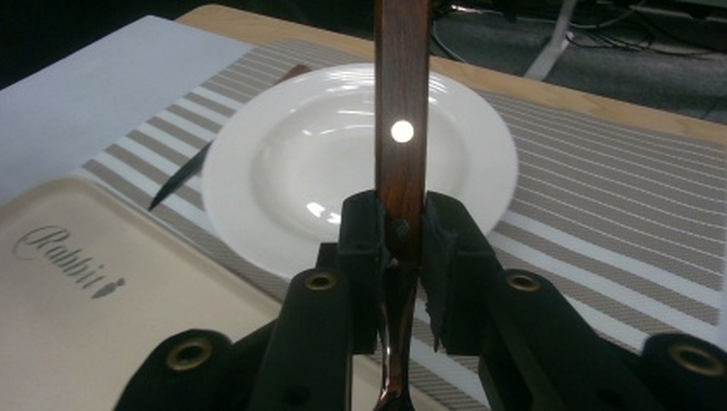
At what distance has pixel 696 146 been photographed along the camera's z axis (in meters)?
0.290

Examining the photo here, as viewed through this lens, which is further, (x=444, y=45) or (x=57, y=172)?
(x=444, y=45)

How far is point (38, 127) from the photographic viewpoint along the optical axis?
36.4 cm

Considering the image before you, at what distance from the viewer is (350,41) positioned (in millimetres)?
460

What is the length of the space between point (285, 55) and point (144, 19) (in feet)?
0.809

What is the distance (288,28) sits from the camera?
1.625 ft

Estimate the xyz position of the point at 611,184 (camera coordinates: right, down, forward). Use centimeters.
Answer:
(18.0, -1.6, 26.7)

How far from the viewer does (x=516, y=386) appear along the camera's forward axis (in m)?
0.066

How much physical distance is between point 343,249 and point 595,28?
1.933m

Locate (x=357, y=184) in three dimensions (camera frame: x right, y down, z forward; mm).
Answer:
(-3, -17, 274)

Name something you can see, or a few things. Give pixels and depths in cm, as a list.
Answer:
- fork handle (403, 112): 8.9 cm
- plate (300, 163): 29.0 cm

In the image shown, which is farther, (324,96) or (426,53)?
(324,96)

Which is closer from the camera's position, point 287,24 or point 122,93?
point 122,93

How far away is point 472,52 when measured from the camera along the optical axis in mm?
1587

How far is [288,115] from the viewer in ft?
0.994

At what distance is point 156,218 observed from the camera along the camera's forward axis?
0.277 metres

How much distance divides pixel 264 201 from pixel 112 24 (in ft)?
1.878

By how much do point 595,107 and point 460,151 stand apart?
18.4 centimetres
